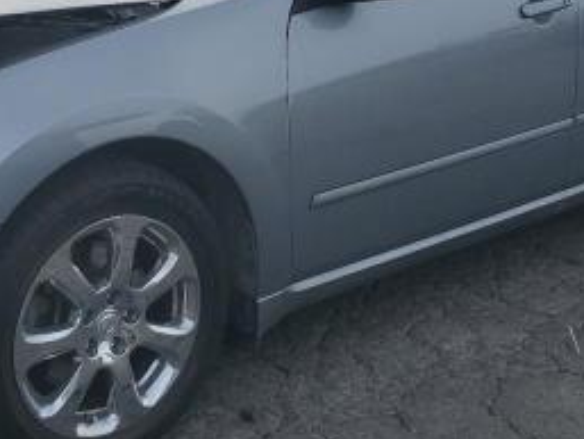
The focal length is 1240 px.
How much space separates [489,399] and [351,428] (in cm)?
43

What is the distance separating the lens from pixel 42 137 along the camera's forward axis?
8.69 ft

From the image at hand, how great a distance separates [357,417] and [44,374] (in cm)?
89

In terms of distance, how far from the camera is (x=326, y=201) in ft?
10.9

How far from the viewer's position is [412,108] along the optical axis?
3.50 m

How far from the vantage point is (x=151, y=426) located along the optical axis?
9.97 ft

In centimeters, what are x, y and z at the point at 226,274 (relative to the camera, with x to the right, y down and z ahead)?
(-17, 14, 318)

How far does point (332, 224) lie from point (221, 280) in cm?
40

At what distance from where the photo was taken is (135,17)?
298cm

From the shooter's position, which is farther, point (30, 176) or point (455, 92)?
point (455, 92)

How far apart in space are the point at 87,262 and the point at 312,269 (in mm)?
727

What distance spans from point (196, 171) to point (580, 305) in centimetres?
162

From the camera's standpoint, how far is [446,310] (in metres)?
4.05

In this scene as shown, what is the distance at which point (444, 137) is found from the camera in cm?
362

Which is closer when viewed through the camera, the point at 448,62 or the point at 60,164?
the point at 60,164

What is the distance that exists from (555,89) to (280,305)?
1268 mm

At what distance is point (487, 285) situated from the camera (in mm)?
4269

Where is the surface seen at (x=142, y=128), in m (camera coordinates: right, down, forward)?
(-0.35, -0.21, 2.85)

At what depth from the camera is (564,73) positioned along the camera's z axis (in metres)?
4.03

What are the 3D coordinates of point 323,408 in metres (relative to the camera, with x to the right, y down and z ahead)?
(0.08, 0.51, 3.38)

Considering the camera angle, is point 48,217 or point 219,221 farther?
point 219,221
